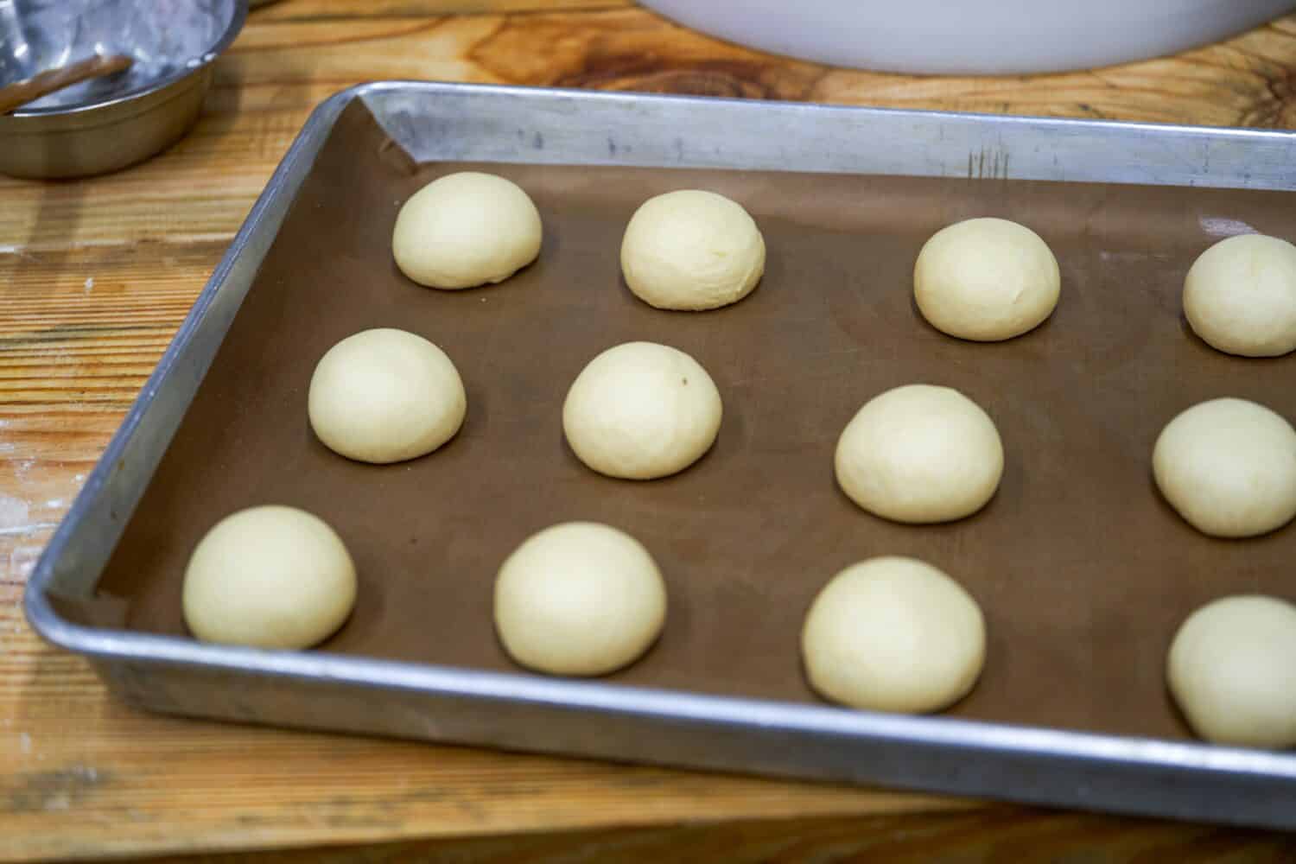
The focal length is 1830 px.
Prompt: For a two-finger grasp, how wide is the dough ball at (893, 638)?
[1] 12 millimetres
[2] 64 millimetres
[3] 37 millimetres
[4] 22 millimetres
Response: [2]

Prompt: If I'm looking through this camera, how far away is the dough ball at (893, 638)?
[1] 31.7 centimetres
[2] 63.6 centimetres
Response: [2]

